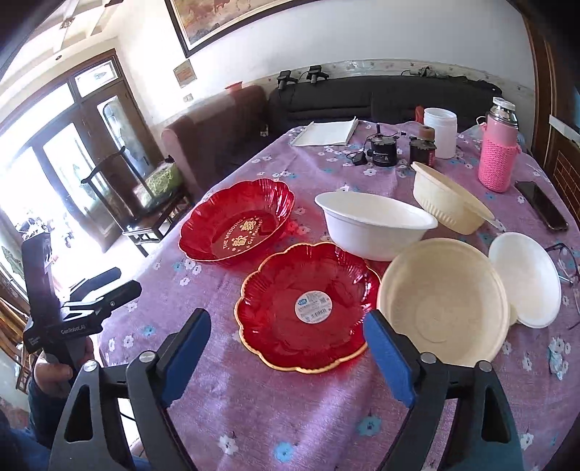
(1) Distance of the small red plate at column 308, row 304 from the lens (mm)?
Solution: Depth: 257 mm.
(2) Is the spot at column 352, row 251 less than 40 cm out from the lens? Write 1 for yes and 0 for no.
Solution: 1
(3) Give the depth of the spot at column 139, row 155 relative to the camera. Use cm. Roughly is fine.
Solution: 253 cm, roughly.
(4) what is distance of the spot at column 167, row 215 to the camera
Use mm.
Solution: Roughly 1273 mm.
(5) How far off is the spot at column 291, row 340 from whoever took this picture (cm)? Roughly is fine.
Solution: Estimated at 23 cm.
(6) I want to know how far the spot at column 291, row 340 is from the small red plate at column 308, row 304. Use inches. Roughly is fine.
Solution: They're about 2 in apart.
